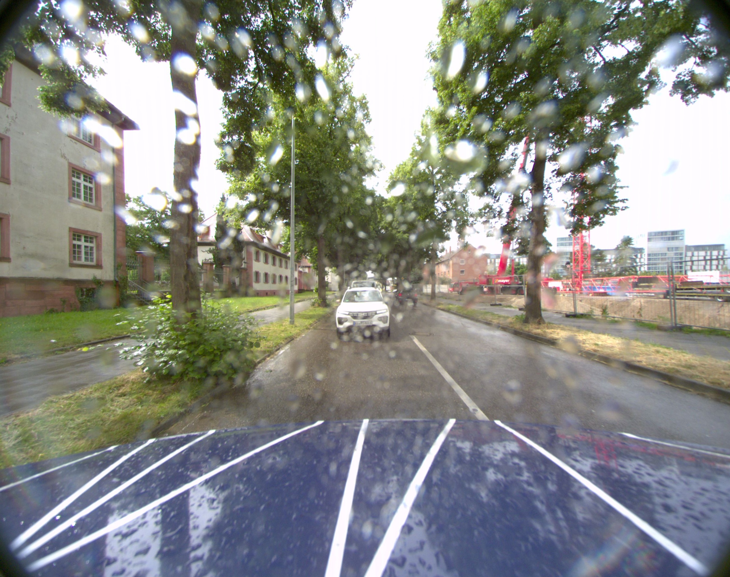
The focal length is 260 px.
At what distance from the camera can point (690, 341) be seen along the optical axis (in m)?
6.59

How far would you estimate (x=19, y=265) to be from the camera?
11.2m

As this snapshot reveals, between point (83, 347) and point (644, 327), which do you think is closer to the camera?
point (83, 347)

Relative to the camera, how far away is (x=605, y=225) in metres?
8.69

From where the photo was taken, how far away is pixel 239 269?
31.0 m

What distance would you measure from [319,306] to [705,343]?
49.4 feet

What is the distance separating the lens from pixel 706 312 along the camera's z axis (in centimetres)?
2453

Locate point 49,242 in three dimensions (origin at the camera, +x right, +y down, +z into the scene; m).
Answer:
(-15.15, -2.33, 12.25)

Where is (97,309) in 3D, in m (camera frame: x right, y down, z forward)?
(-15.06, 1.00, 14.34)

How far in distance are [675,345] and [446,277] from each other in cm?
6285

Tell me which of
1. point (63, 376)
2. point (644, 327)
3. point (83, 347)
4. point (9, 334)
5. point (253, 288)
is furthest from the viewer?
point (253, 288)

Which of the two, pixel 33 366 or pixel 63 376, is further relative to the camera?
pixel 33 366

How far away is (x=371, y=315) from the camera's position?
7.27 meters

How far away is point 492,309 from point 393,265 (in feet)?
103

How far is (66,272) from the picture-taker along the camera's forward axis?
12.9 meters

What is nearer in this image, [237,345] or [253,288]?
[237,345]

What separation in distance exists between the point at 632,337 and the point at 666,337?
793mm

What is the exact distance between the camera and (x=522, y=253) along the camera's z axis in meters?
10.8

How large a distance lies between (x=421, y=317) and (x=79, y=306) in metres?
17.9

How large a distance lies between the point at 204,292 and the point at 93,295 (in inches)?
372

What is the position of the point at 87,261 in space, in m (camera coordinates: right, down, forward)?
(-16.85, -1.79, 15.48)

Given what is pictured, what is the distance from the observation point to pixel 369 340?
763 centimetres

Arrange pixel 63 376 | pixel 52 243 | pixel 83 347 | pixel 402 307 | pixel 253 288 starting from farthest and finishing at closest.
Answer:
pixel 253 288 → pixel 402 307 → pixel 52 243 → pixel 83 347 → pixel 63 376
